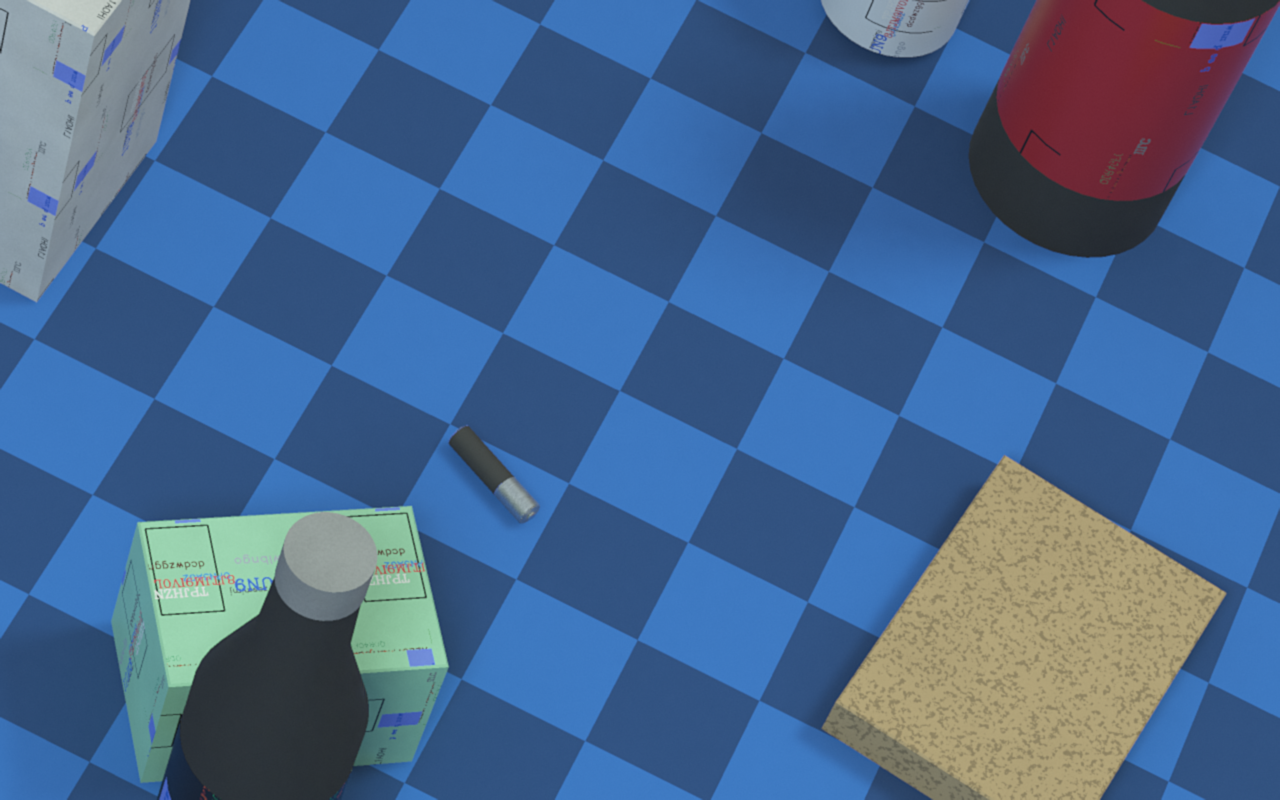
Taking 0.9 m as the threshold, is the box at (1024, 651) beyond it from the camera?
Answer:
yes
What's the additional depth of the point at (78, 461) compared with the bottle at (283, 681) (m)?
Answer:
about 0.24 m
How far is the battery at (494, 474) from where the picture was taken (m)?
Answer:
about 1.67 m
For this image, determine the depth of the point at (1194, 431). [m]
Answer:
about 1.78 m
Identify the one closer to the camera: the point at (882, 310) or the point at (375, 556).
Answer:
the point at (375, 556)
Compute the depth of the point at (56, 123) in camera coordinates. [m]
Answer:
about 1.59 m
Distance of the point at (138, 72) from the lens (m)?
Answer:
about 1.64 m
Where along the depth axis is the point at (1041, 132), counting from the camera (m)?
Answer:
about 1.77 m
